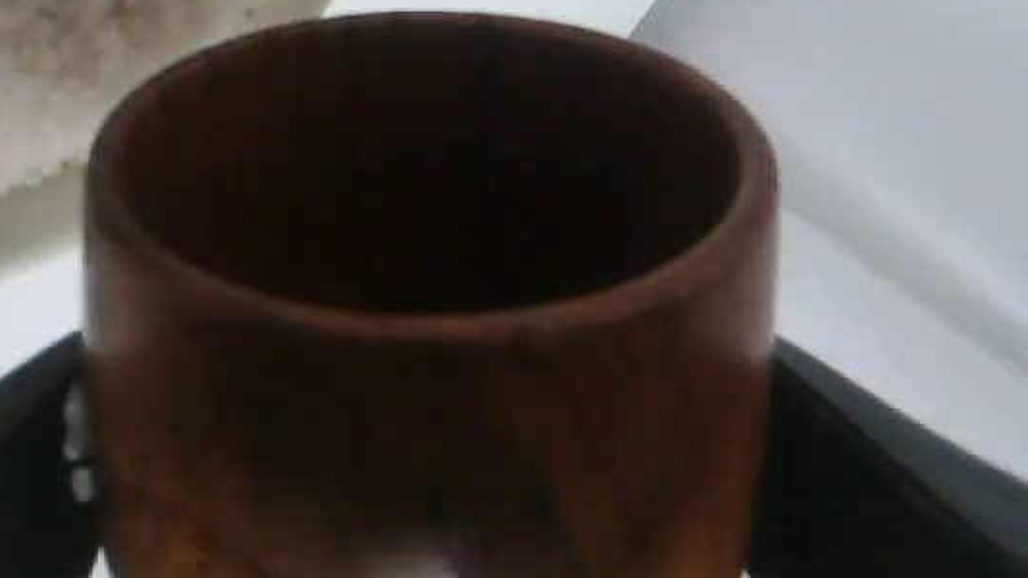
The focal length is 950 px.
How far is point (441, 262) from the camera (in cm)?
13.5
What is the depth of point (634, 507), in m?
0.078
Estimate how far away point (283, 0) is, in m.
0.171
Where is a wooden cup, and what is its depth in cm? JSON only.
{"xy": [432, 338], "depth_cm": 6.8}
